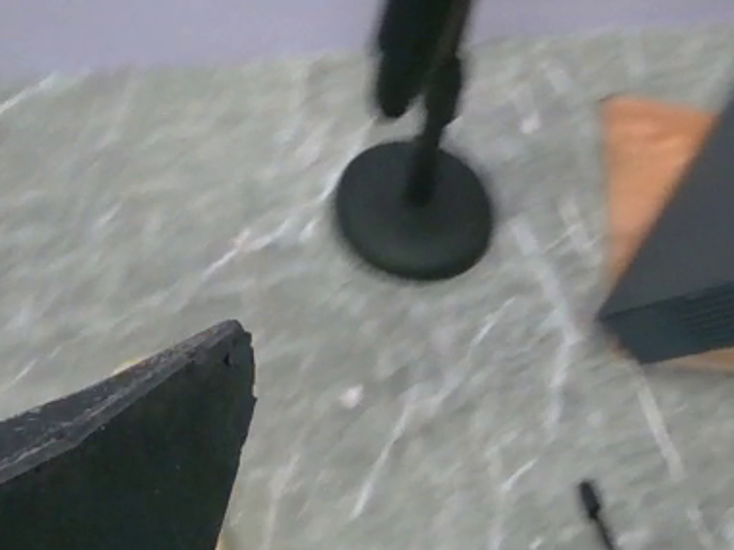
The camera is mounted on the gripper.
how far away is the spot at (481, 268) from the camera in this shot Approx. 0.556 m.
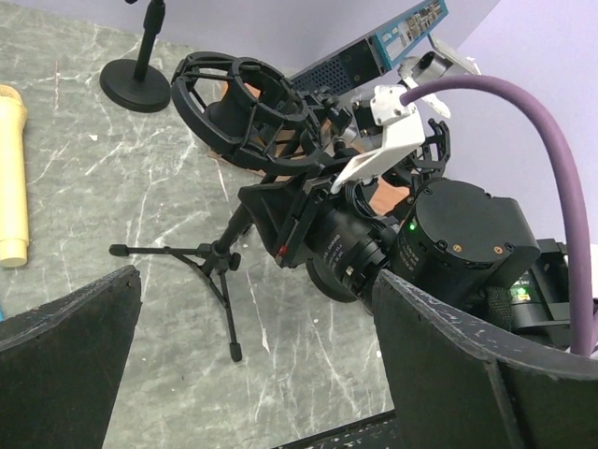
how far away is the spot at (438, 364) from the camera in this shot Approx. 0.091 m.
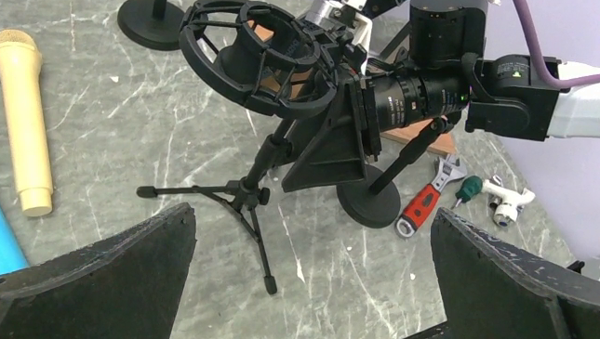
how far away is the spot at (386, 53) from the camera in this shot Approx. 0.705 m.
